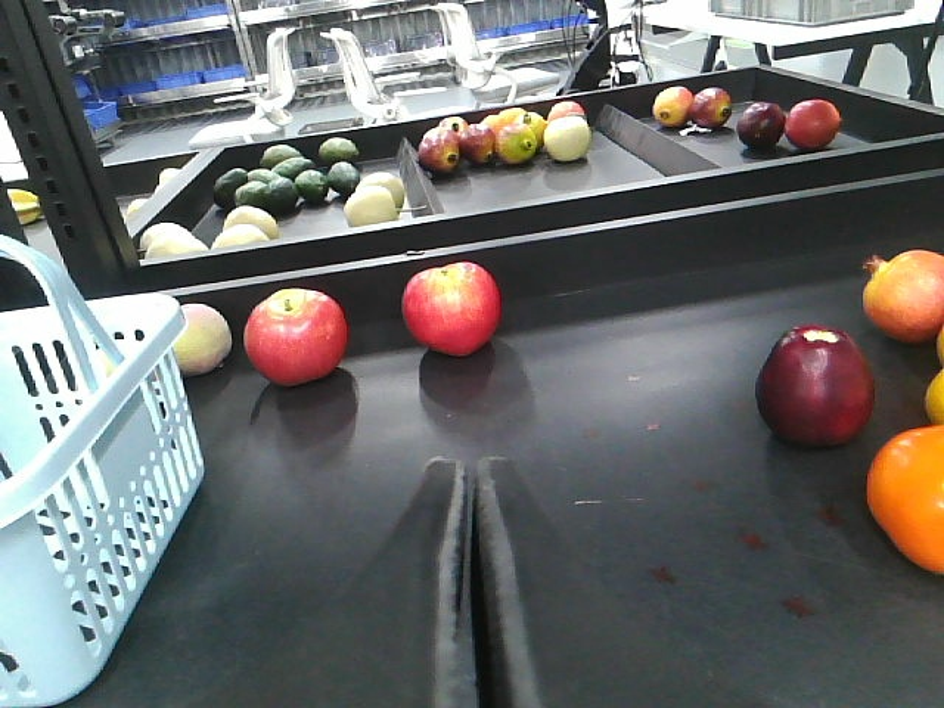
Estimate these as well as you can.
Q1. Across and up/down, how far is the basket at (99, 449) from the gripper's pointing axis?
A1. 8.4 in to the left; 5.9 in down

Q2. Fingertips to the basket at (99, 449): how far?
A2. 15.2 in

